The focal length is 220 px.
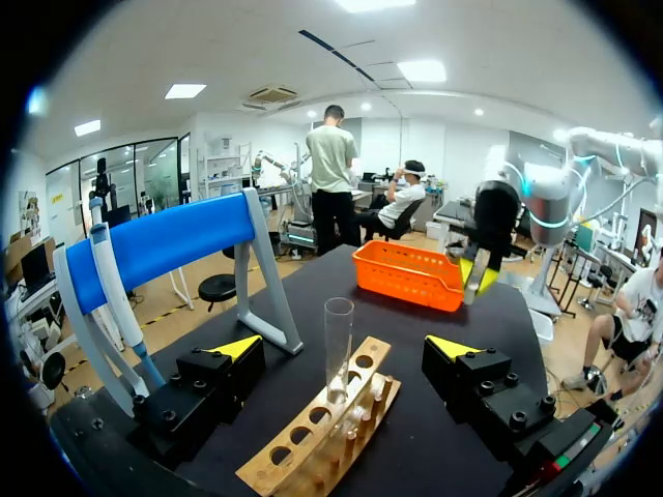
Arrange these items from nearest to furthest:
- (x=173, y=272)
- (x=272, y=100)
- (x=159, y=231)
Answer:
1. (x=159, y=231)
2. (x=173, y=272)
3. (x=272, y=100)

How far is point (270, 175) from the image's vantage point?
504.6 cm

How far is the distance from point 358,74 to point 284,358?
3621 millimetres

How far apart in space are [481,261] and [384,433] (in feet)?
9.337

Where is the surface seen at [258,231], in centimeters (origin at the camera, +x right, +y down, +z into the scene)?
(-11.7, -3.8, 29.4)

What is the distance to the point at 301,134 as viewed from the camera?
5.640m

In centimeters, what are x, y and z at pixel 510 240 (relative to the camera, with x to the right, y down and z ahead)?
(25.6, -2.7, 26.2)

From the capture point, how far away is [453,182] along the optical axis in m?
4.369

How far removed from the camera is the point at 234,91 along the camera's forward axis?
8.589ft

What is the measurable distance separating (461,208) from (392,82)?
2.468m

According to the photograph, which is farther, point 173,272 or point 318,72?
point 318,72

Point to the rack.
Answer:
[311,434]

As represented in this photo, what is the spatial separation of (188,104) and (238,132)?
1567mm

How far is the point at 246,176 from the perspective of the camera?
435.7cm

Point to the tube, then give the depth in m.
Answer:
(338, 342), 0.152 m

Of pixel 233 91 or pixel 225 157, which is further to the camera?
pixel 225 157

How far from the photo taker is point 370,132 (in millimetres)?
4913

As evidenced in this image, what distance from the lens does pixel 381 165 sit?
5.099 meters

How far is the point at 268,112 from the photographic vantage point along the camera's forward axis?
405.5cm
